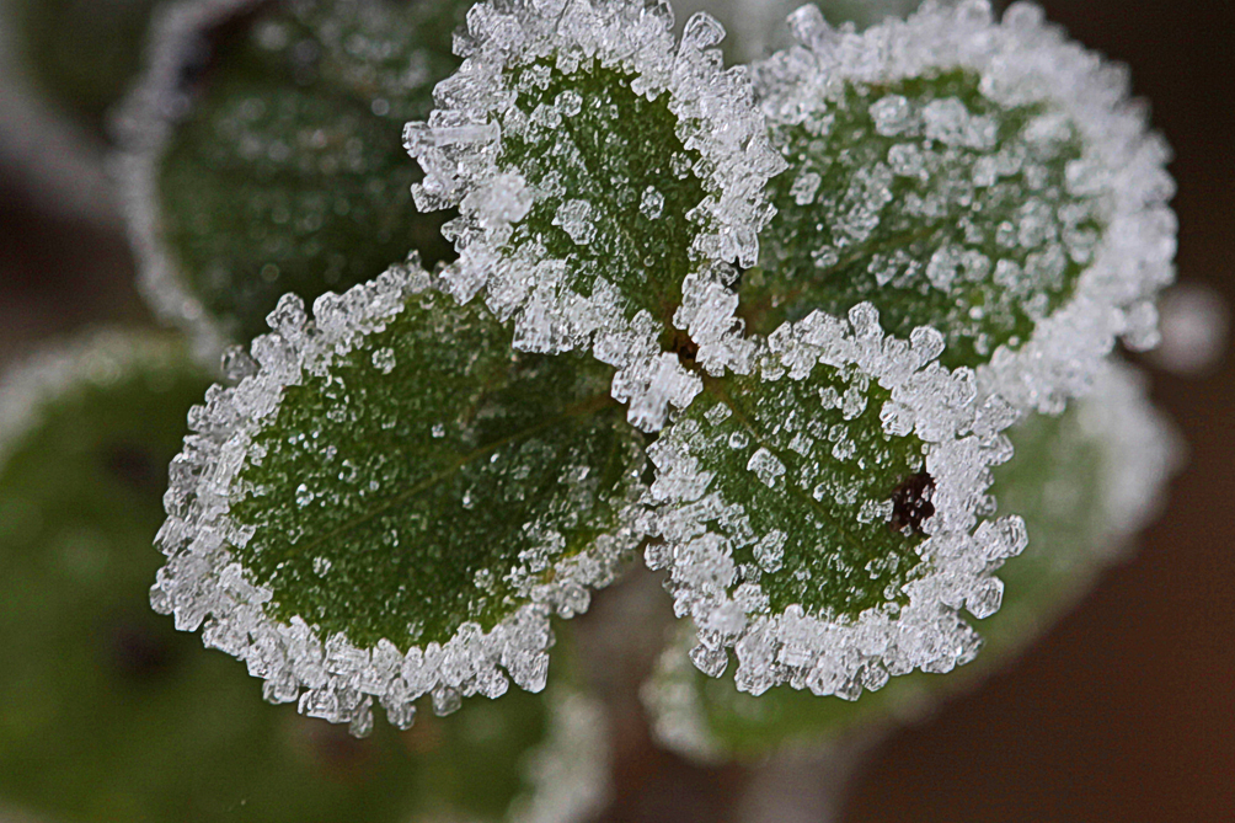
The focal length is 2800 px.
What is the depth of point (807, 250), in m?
0.054
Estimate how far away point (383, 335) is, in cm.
5.2
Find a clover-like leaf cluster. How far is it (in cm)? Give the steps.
Pixel: (679, 353)
Endpoints: (162, 597), (1151, 139)
Apparent span = sqrt((1151 - 162)^2 + (597 - 139)^2) = 1090 px
Physical span ≈ 2.0 cm
Distance = focal length * physical span / apparent span = 2800 * 2.0 / 1090 = 5.1 cm
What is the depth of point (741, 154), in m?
0.051
